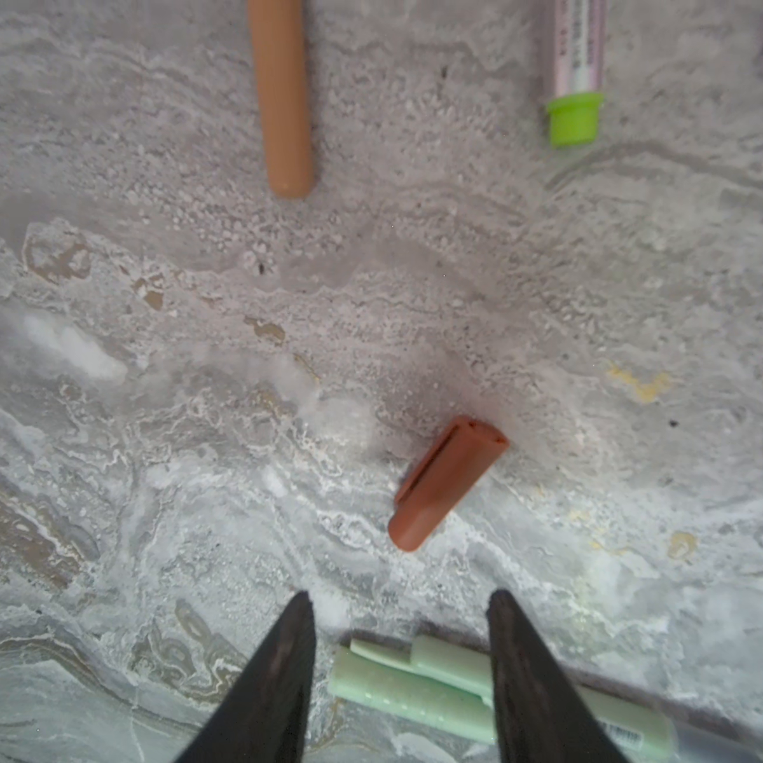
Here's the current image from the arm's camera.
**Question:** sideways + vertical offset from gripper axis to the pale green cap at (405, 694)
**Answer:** The gripper should go 0.3 cm right and 6.4 cm down.

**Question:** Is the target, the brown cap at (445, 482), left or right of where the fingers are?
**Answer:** I'd say right.

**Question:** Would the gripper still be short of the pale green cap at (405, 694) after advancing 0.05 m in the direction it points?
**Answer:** no

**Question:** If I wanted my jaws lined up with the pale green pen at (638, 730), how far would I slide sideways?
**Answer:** Around 7.4 cm right.

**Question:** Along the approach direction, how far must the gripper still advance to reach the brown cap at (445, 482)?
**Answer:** Approximately 2.6 cm.

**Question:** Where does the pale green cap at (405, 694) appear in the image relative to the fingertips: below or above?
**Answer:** The pale green cap at (405, 694) appears below the fingertips in the image.

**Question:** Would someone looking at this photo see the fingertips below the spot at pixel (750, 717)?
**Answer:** No.

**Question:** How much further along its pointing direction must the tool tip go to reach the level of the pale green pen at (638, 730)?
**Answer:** Close to 0.8 cm.

